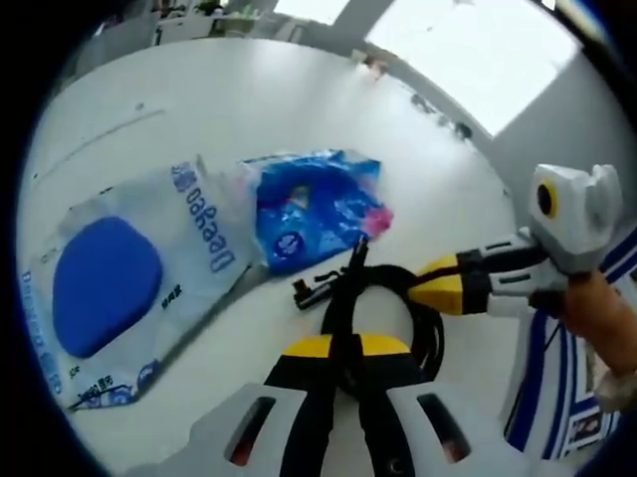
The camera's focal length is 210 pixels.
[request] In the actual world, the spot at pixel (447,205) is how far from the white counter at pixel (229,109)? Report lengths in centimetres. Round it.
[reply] 35 centimetres
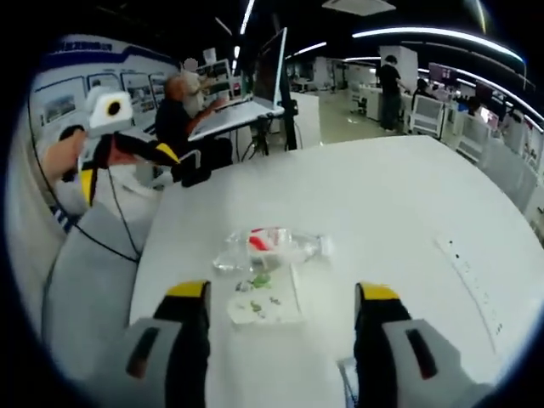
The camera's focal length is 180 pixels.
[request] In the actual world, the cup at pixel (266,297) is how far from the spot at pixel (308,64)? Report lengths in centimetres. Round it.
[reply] 615 centimetres
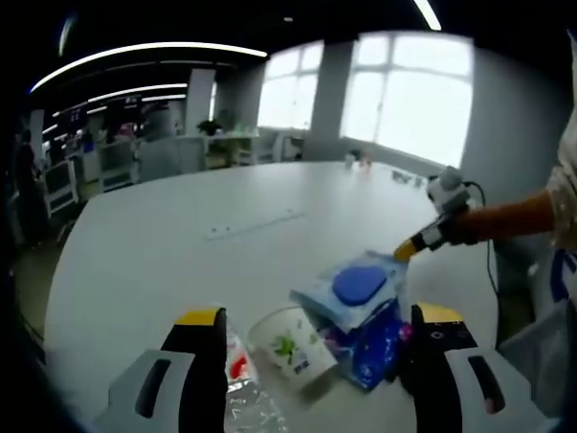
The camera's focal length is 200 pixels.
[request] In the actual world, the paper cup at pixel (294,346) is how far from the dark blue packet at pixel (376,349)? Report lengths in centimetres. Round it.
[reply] 12 centimetres
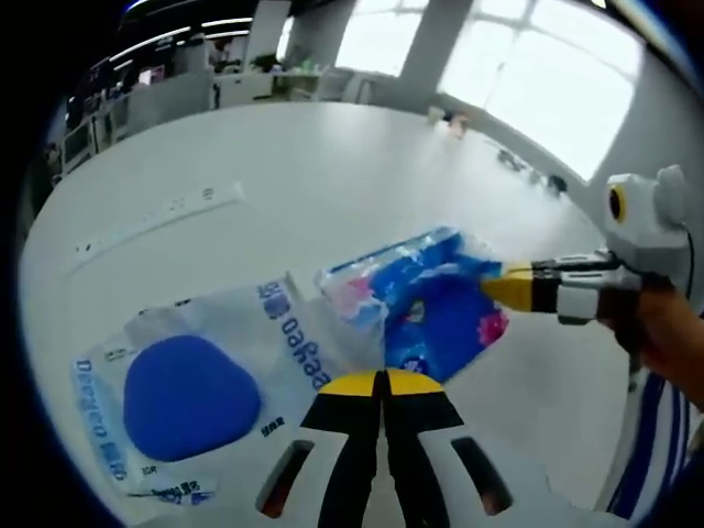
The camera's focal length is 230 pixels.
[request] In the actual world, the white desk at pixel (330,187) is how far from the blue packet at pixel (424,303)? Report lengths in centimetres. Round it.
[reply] 20 centimetres
